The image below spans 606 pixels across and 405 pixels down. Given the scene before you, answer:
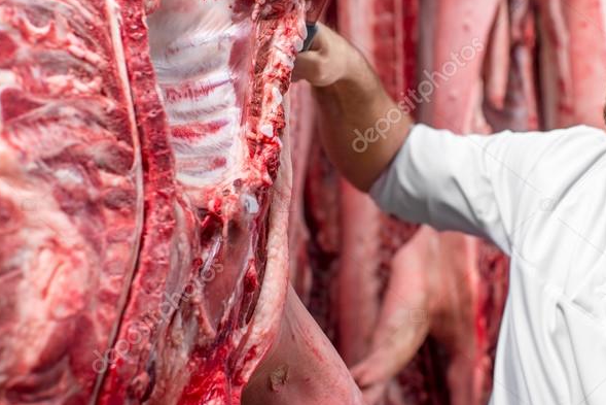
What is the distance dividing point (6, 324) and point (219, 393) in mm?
228

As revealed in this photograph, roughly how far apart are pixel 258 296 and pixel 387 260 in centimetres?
82

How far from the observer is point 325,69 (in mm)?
1339

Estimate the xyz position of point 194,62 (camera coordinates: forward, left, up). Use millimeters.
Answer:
(899, 100, 130)

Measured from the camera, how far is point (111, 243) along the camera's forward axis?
76cm

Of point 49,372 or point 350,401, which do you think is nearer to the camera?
point 49,372

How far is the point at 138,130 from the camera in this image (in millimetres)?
788

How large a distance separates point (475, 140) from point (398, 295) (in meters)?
0.30

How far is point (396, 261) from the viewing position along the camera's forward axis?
5.53ft

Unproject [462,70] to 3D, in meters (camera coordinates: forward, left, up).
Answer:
(1.68, -0.28, 0.23)

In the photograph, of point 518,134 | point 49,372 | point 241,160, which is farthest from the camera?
point 518,134

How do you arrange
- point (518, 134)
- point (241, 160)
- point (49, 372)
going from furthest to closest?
point (518, 134), point (241, 160), point (49, 372)

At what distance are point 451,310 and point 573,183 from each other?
0.32m

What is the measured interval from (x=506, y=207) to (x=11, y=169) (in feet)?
3.26

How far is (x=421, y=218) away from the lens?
5.26ft

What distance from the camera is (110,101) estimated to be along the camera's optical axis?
2.51 feet

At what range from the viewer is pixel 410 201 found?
1575 millimetres

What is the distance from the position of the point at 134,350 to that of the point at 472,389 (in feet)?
3.41

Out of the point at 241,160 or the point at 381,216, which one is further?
the point at 381,216

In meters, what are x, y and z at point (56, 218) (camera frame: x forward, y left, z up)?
(0.73, 0.18, -0.01)

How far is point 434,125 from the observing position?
1.73 meters

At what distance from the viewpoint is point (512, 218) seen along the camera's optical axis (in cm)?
153
